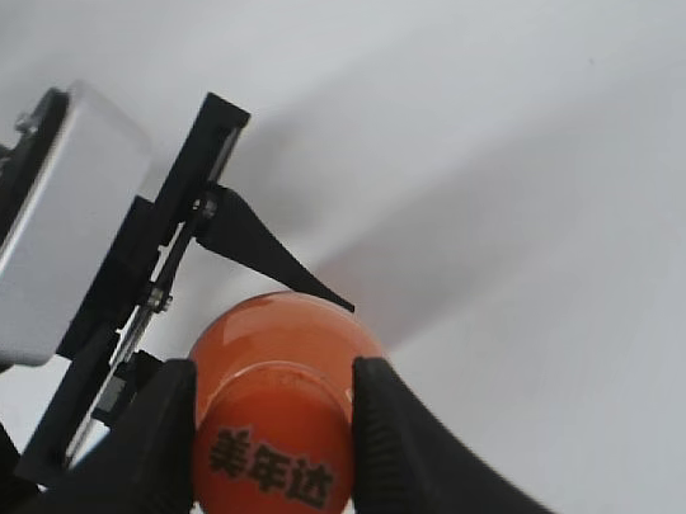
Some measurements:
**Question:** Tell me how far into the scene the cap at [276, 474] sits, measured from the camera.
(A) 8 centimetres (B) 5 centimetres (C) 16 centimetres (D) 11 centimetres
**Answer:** D

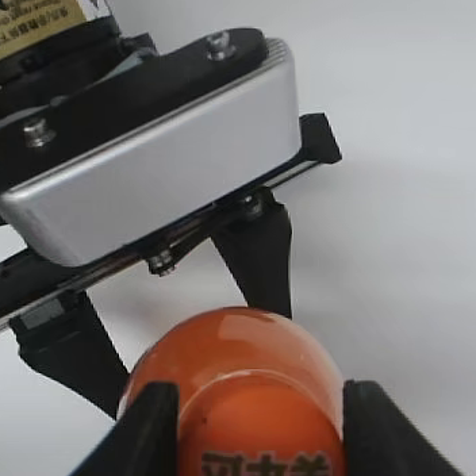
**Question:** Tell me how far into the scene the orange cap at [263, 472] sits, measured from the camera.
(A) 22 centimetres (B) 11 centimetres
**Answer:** B

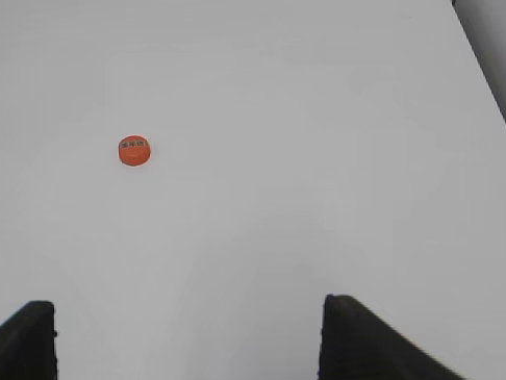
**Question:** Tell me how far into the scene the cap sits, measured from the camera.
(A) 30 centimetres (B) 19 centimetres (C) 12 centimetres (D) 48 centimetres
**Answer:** D

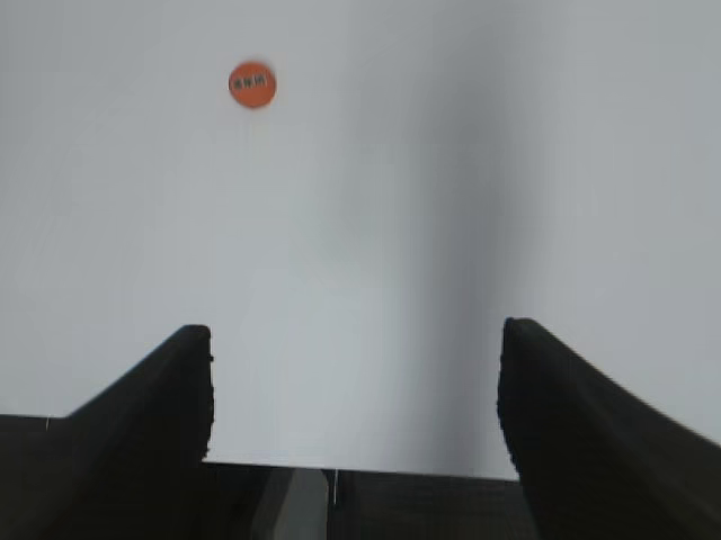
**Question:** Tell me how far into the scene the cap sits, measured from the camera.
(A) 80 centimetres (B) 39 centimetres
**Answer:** B

